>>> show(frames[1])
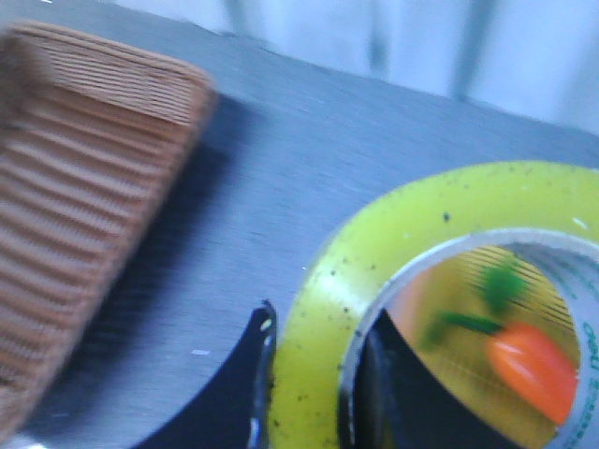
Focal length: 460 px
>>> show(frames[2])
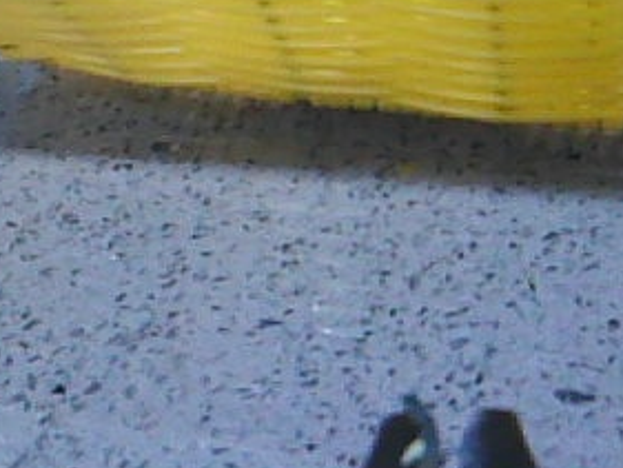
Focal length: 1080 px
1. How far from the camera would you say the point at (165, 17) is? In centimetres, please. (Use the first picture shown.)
Around 56.0cm
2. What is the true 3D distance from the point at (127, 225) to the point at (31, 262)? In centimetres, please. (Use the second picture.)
Around 1.9cm
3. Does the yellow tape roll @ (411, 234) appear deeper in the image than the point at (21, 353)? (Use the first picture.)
No
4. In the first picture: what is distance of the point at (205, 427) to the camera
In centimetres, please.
Around 6.6cm
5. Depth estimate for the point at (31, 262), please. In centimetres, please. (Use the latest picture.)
Around 21.6cm
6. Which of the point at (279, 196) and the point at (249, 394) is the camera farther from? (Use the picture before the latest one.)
The point at (279, 196)
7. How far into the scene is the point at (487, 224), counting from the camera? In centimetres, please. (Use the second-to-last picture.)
Around 8.3cm
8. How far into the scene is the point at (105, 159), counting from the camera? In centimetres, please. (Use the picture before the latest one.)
Around 45.0cm
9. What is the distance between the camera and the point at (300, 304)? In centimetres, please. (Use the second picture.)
Around 19.7cm
